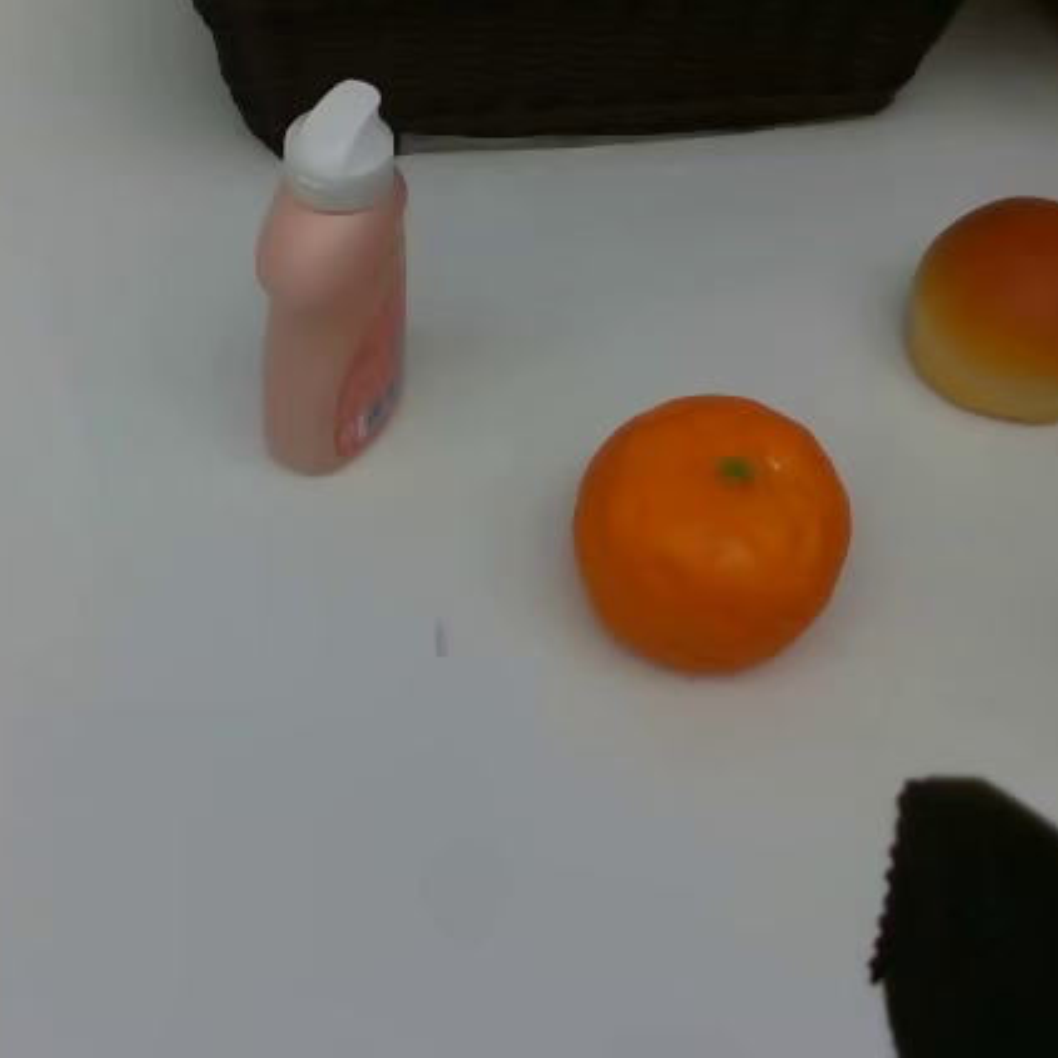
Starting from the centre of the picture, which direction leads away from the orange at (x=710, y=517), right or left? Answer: left
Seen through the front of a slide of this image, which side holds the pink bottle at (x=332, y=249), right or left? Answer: left
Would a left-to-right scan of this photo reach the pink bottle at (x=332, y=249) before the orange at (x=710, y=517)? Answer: yes
